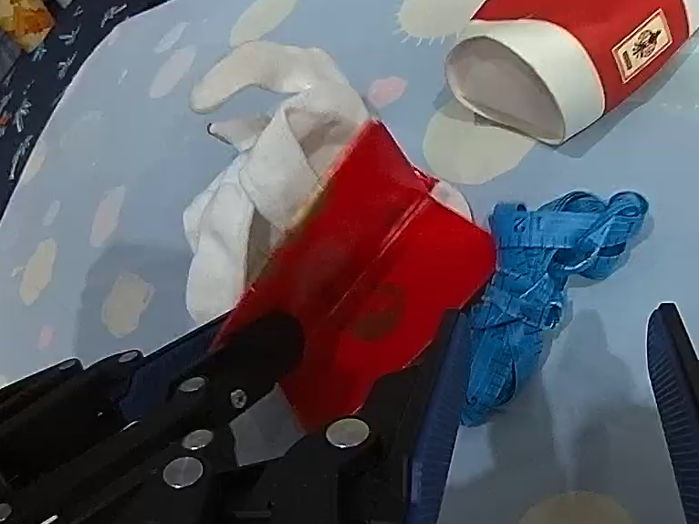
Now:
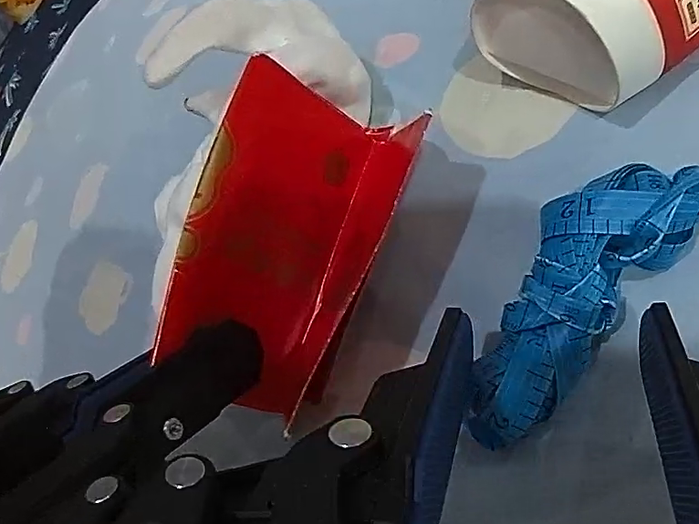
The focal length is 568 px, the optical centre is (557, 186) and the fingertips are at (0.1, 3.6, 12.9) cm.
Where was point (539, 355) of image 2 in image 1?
[501, 347]
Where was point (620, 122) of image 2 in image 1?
[570, 153]
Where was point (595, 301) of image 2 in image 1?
[545, 303]
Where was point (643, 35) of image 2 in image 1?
[584, 81]
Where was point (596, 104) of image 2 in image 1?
[550, 138]
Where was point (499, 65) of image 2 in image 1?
[471, 106]
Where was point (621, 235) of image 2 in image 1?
[566, 249]
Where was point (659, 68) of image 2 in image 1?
[600, 108]
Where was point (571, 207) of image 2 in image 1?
[523, 224]
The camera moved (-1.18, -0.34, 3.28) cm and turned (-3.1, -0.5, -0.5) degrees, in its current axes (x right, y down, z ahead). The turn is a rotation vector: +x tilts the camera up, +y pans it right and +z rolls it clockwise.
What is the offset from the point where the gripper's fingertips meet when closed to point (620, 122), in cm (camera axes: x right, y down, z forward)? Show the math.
Match in image 1: (570, 153)
Lens distortion: small
With the camera's turn undone = (570, 153) rotated by (3.1, 0.5, 0.5) degrees = (575, 122)
Shift in x = 575 - 620 = -45 px
Pixels from centre = 575 - 557 = 18 px
Depth = (focal length * move right - pixels from centre * move ahead) / shift = (568 * (-1.18) - 18 * 3.28) / (-45) = (-670.24 - 59.04) / (-45) = -729.28 / (-45) = 16.2 cm
Right of the camera = (x - centre x) * depth / focal length = (620 - 557) * 16.2 / 568 = 1.8 cm
Down from the camera = (y - centre y) * depth / focal length = (122 - 186) * 16.2 / 568 = -1.8 cm
From the fingertips = (right, down, depth) - fingertips = (1.8, -1.8, 16.2) - (0.1, 3.6, 12.9) = (1.7, -5.4, 3.3) cm
Between the fingers? no
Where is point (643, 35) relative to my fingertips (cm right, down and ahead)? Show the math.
Match in image 1: (584, 81)
Lens distortion: small
With the camera's turn undone = (584, 81) rotated by (3.1, 0.5, 0.5) degrees = (590, 49)
Shift in x = 590 - 643 = -53 px
Pixels from centre = 590 - 557 = 33 px
Depth = (focal length * move right - pixels from centre * move ahead) / shift = (568 * (-1.18) - 33 * 3.28) / (-53) = (-670.24 - 108.24) / (-53) = -778.48 / (-53) = 14.7 cm
Right of the camera = (x - centre x) * depth / focal length = (643 - 557) * 14.7 / 568 = 2.2 cm
Down from the camera = (y - centre y) * depth / focal length = (35 - 186) * 14.7 / 568 = -3.9 cm
From the fingertips = (right, down, depth) - fingertips = (2.2, -3.9, 14.7) - (0.1, 3.6, 12.9) = (2.1, -7.5, 1.8) cm
Between the fingers? no
